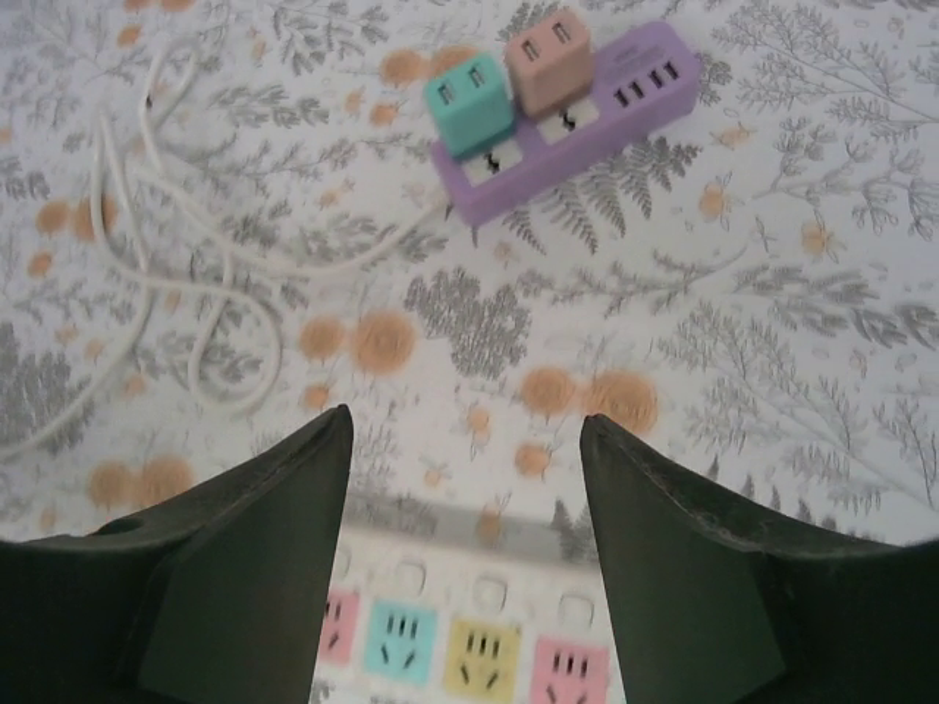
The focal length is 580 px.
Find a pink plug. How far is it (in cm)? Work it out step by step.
Location: (549, 59)
Edges: (512, 86), (591, 41)
Span in pixels = sqrt((591 - 512)^2 + (86 - 41)^2) = 91 px
True span ≈ 4.5 cm
Depth = focal length * true span / span in pixels = 580 * 4.5 / 91 = 28.7 cm
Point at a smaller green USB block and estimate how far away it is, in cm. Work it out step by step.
Location: (467, 99)
Edges: (455, 67), (490, 148)
Span in pixels = sqrt((490 - 455)^2 + (148 - 67)^2) = 88 px
True span ≈ 4.9 cm
Depth = focal length * true span / span in pixels = 580 * 4.9 / 88 = 32.3 cm
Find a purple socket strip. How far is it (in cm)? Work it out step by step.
Location: (647, 74)
Edges: (446, 190), (692, 53)
Span in pixels = sqrt((692 - 446)^2 + (190 - 53)^2) = 282 px
True span ≈ 15.9 cm
Depth = focal length * true span / span in pixels = 580 * 15.9 / 282 = 32.7 cm
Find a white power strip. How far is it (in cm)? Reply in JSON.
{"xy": [432, 624], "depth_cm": 28.5}
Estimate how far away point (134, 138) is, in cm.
44.6
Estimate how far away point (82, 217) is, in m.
0.440
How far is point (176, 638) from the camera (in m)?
0.064
